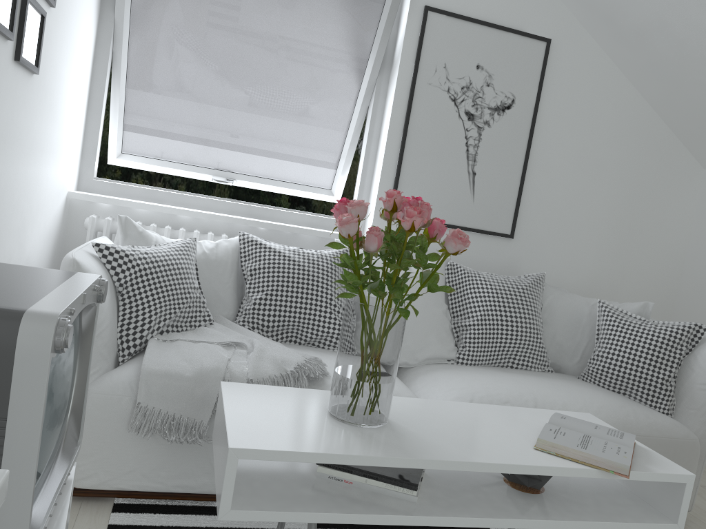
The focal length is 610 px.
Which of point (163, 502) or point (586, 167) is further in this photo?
point (586, 167)

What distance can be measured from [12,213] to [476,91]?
2247 millimetres

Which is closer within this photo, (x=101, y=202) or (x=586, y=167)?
(x=101, y=202)

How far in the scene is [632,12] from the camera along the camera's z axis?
9.64ft

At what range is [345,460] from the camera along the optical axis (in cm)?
134

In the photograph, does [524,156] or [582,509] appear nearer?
[582,509]

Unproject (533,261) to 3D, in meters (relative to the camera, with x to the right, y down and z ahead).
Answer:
(1.00, -0.02, 3.39)

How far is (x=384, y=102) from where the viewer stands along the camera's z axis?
3.21 metres

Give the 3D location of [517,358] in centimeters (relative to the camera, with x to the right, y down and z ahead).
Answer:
(73, 42, 273)

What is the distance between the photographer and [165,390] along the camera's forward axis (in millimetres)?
1892

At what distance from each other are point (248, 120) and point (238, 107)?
0.09 metres

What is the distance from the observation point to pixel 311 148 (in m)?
3.41

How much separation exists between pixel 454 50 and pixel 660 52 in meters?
1.02

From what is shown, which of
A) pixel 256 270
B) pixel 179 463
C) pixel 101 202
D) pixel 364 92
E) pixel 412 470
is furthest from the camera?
pixel 364 92

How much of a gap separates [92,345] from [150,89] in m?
2.27

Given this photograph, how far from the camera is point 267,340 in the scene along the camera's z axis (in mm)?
2312

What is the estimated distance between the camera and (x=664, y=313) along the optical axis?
3.65 metres

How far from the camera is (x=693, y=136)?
3.40 metres

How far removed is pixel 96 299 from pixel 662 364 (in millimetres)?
2336

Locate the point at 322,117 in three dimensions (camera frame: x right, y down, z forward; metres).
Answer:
(-0.17, -0.80, 3.31)

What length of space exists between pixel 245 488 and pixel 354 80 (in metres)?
2.35

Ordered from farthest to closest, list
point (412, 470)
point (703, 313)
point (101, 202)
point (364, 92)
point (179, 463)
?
point (703, 313) > point (364, 92) > point (101, 202) > point (179, 463) > point (412, 470)

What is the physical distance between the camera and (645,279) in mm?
3584
